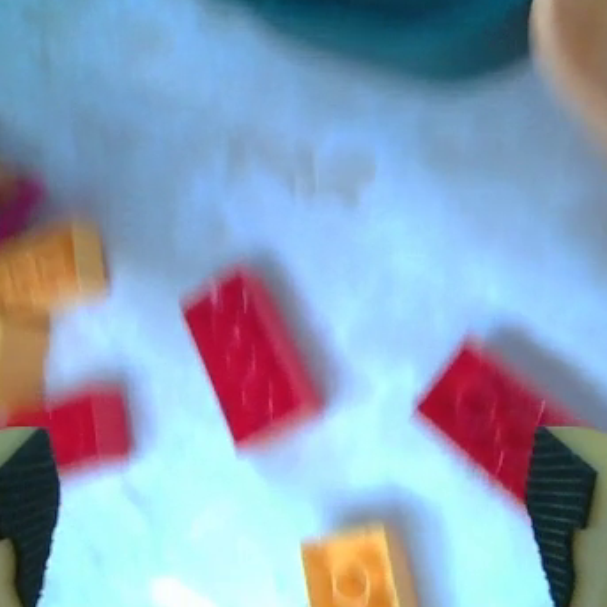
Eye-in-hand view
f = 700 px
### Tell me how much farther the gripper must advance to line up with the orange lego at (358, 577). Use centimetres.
Around 8.2 centimetres to go.

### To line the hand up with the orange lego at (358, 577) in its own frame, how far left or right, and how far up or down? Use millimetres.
You'd move 22 millimetres right and 138 millimetres down.

